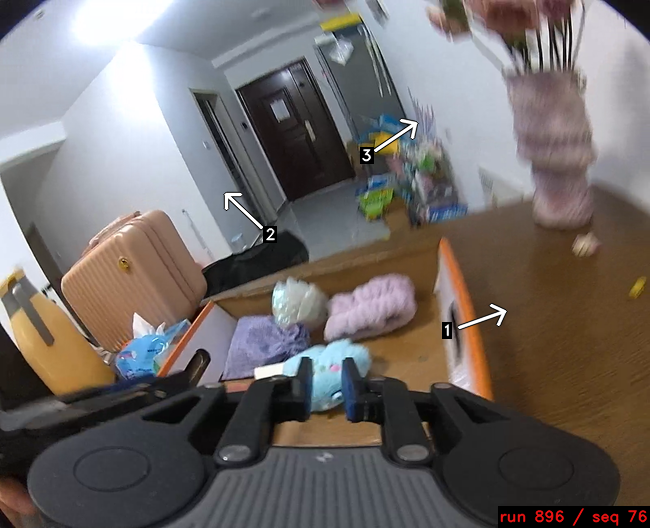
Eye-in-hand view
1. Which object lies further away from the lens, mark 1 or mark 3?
Mark 3
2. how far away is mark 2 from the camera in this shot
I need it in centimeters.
295 cm
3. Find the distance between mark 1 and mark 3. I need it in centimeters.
233 cm
